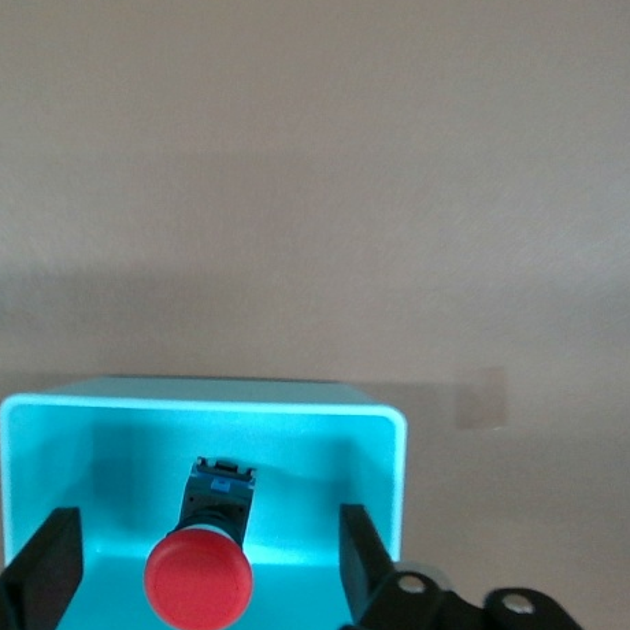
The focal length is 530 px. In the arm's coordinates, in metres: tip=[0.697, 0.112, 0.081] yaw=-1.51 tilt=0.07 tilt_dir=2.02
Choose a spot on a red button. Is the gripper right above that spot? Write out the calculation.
Red button: at (200, 577)
Spot straight below the gripper: (238, 429)
Offset right in the picture ≈ -0.007 m
Offset up in the picture ≈ -0.029 m
Picture right, in the arm's axes = (cos(yaw), sin(yaw)) = (cos(-1.51), sin(-1.51)) = (0.061, -0.998)
Picture up, in the arm's axes = (-sin(yaw), cos(yaw)) = (0.998, 0.061)
Move = offset right * picture right + offset up * picture up = -0.007 * (0.061, -0.998) + (-0.029) * (0.998, 0.061) = (-0.029, 0.005) m
New position = tip + move = (0.697, 0.112) + (-0.029, 0.005) = (0.668, 0.117) m
Distance to move = sqrt((-0.029)^2 + 0.005^2) = 0.029 m
Lined up (within 0.02 m)? 0.029 >= 0.02, so no
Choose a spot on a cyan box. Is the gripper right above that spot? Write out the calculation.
Cyan box: at (200, 406)
Spot straight below the gripper: (238, 429)
Offset right in the picture ≈ -0.008 m
Offset up in the picture ≈ 0.027 m
Picture right, in the arm's axes = (cos(yaw), sin(yaw)) = (cos(-1.51), sin(-1.51)) = (0.061, -0.998)
Picture up, in the arm's axes = (-sin(yaw), cos(yaw)) = (0.998, 0.061)
Move = offset right * picture right + offset up * picture up = -0.008 * (0.061, -0.998) + 0.027 * (0.998, 0.061) = (0.026, 0.010) m
New position = tip + move = (0.697, 0.112) + (0.026, 0.010) = (0.723, 0.122) m
Distance to move = sqrt(0.026^2 + 0.010^2) = 0.028 m
Lined up (within 0.02 m)? 0.028 >= 0.02, so no
